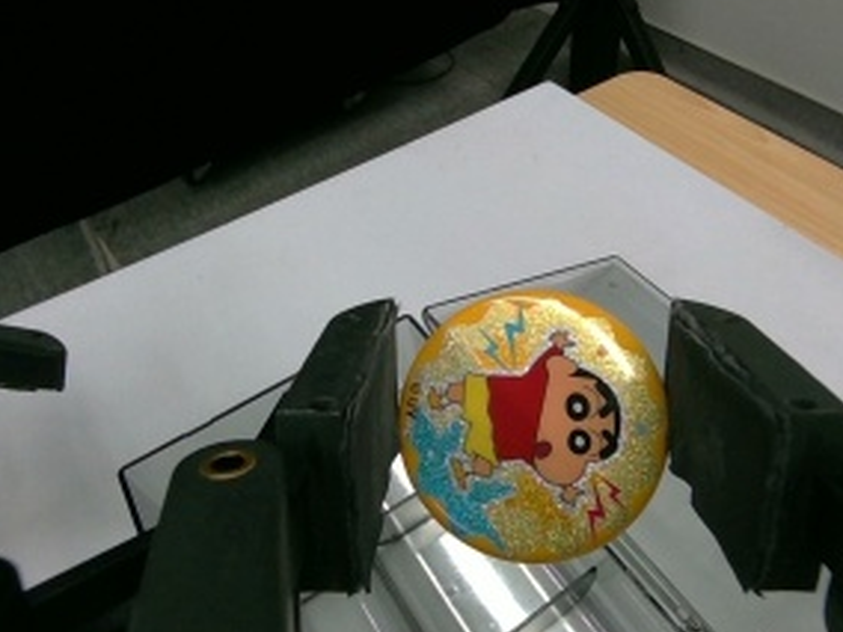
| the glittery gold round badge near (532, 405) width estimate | 3.6 centimeters. |
